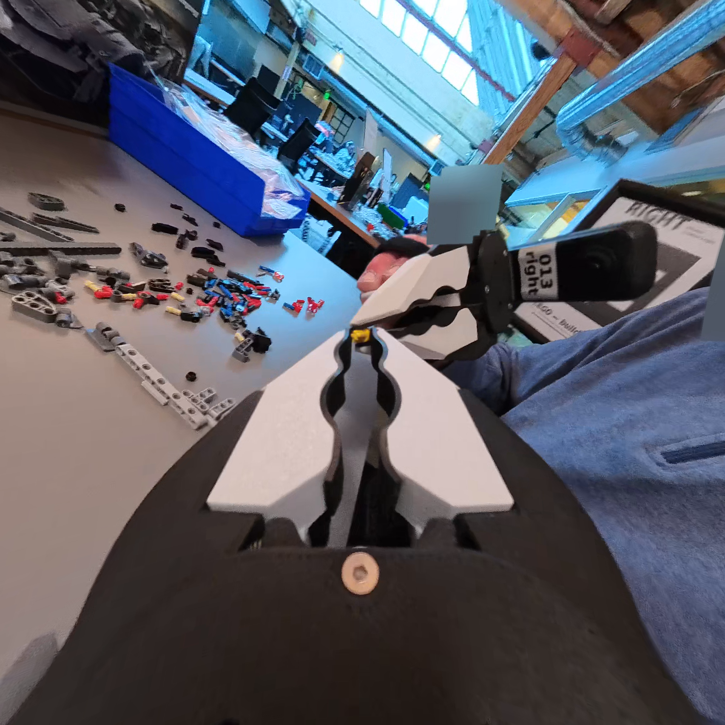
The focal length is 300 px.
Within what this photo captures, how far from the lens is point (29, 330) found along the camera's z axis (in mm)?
201

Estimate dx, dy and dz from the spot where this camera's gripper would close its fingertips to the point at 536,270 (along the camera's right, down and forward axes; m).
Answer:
(0.127, -0.052, 0.071)

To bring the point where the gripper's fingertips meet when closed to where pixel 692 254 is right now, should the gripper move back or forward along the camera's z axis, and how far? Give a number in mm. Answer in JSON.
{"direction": "forward", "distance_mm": 316}

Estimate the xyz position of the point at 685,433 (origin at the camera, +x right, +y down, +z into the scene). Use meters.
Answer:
(0.231, 0.051, 0.218)

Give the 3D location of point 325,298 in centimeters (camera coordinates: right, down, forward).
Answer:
(-6.6, -11.6, 54.8)

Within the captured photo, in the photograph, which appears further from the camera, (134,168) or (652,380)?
(134,168)

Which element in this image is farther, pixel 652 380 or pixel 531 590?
pixel 652 380

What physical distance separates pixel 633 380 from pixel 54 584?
16.30 inches

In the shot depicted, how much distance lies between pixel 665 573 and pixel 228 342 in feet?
1.17

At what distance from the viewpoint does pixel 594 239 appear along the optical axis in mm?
183

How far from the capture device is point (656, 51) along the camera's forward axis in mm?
2061

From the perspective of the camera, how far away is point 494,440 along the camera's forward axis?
0.08 meters

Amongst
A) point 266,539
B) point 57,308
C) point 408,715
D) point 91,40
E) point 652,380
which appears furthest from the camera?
point 91,40

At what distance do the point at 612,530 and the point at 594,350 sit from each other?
21.2 centimetres

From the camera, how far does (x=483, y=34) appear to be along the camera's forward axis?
4.22 meters

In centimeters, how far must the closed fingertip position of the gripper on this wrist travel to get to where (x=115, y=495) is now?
15.9

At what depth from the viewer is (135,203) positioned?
1.318 ft

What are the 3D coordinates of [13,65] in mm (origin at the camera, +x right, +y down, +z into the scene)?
(-443, -377, 386)

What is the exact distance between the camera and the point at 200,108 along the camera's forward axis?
1.797ft

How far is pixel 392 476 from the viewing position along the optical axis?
2.74 inches

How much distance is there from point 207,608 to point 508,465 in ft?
0.21

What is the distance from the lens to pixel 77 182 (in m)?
0.36

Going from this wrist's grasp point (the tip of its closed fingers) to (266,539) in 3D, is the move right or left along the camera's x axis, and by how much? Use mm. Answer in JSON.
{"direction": "left", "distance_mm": 18}

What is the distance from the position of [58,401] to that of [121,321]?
9.1cm

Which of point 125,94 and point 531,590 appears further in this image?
point 125,94

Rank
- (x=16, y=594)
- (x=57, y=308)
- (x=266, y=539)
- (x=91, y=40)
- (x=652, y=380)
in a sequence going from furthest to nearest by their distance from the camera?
(x=91, y=40) → (x=652, y=380) → (x=57, y=308) → (x=16, y=594) → (x=266, y=539)

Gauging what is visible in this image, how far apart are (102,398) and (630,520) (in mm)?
351
